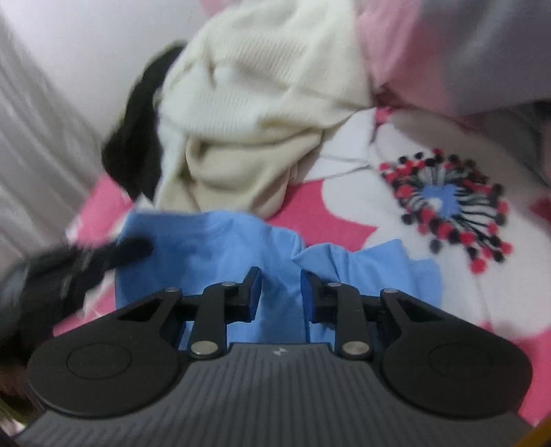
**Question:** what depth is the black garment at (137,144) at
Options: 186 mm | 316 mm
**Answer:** 316 mm

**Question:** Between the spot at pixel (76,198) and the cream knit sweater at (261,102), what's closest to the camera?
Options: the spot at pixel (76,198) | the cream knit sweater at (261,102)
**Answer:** the cream knit sweater at (261,102)

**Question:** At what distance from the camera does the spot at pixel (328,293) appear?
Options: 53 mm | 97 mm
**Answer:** 97 mm

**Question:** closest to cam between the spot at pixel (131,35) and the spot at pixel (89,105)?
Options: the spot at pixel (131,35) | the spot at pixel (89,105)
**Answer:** the spot at pixel (131,35)

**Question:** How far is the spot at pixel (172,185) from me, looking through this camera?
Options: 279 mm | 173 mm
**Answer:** 279 mm

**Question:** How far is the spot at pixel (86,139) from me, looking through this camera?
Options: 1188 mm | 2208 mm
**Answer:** 1188 mm

